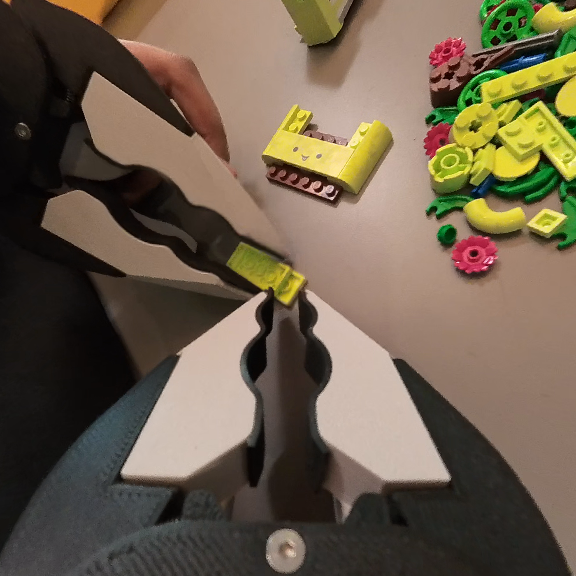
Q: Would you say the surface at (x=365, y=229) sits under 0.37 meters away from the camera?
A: Yes
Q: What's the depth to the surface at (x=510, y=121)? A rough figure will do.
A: 0.14 meters.
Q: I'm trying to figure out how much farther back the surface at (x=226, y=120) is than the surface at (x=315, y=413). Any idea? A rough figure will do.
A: 0.16 meters behind.
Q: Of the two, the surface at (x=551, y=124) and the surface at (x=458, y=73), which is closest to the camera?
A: The closer one is the surface at (x=551, y=124).
